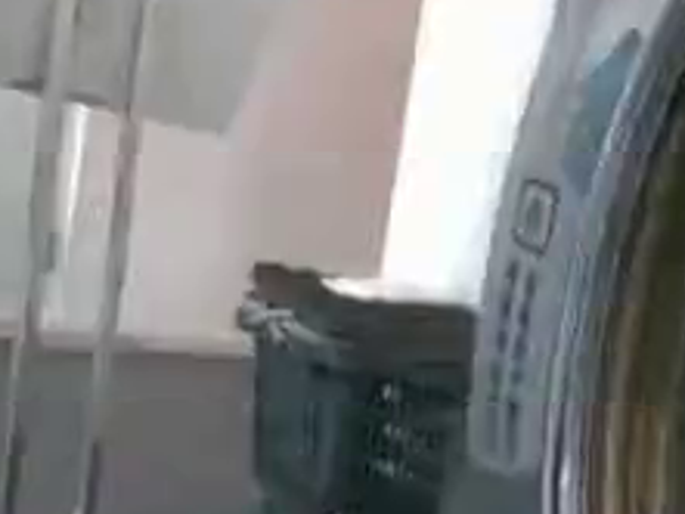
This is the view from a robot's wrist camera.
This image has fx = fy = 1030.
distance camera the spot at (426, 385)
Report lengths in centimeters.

Estimated at 158.2 cm.

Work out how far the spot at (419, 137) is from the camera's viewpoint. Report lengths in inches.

It's roughly 81.8 in from the lens.

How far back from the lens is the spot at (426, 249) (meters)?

I'd say 2.019 m.

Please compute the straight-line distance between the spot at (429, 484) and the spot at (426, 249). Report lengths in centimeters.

Straight line: 53.6 cm.

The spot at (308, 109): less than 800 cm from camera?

Yes

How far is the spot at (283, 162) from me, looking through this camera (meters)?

3.554 m or so.

